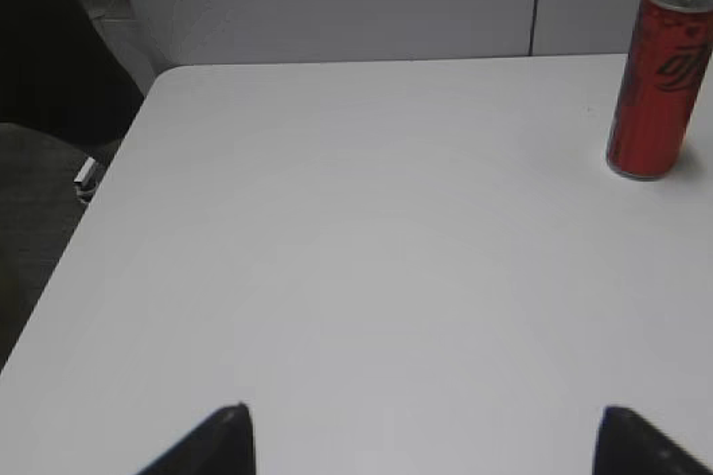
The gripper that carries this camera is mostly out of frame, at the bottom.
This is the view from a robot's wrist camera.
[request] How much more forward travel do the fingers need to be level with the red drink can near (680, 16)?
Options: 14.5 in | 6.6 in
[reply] 14.5 in
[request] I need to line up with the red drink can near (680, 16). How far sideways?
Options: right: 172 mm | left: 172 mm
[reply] right: 172 mm
